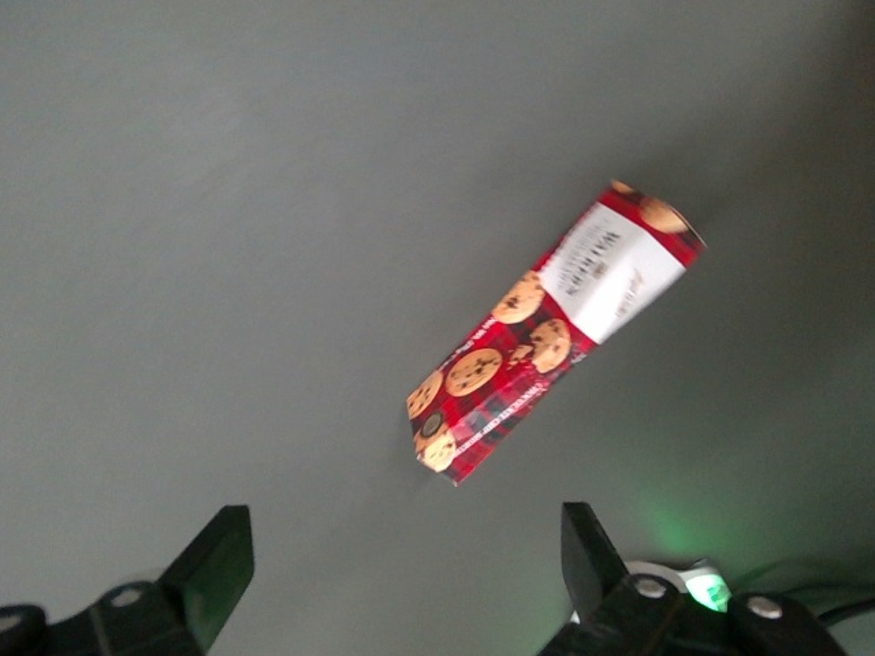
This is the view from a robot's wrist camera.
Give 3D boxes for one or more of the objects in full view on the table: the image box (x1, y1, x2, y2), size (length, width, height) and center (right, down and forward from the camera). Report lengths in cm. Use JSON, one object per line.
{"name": "red cookie box", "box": [407, 182, 704, 485], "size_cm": [22.6, 4.7, 9.6], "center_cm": [6.8, 0.1, 37.6]}

